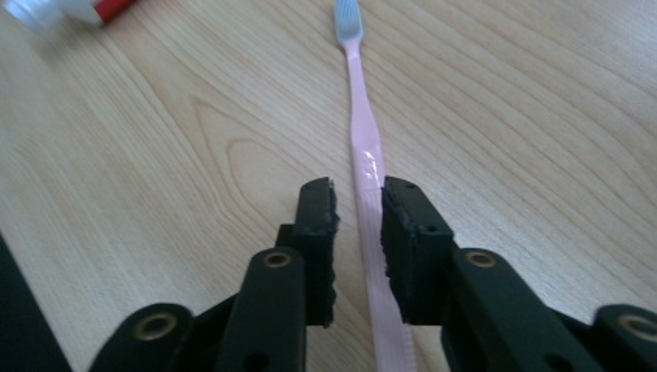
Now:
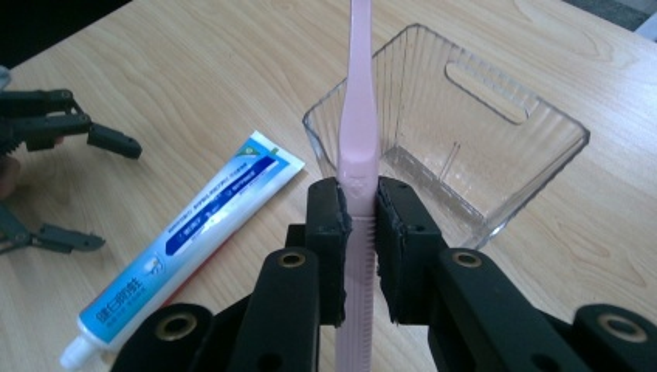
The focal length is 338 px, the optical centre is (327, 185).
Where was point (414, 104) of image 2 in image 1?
out of view
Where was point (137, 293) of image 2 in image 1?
out of view
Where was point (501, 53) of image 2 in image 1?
out of view
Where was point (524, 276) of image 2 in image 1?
out of view
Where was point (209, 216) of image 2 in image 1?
out of view
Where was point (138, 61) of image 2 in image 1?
out of view
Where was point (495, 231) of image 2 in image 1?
out of view
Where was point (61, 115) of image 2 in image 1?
out of view
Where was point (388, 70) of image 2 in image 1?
out of view
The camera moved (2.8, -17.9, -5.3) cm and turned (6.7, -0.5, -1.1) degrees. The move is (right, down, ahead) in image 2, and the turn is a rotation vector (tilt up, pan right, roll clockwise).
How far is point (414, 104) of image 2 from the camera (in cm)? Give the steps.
Match in image 1: out of view, so can't triangulate
Depth by eye ~ 23.6 cm
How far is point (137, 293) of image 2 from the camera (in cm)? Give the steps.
Match in image 1: out of view, so can't triangulate
Depth by eye ~ 22.5 cm
